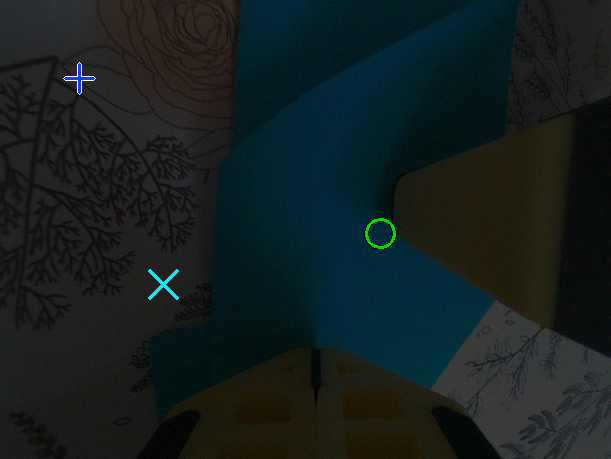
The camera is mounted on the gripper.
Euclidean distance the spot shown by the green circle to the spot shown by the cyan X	5.4 cm
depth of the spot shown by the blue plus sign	6.7 cm
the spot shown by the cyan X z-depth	7.7 cm
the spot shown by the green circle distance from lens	9.7 cm
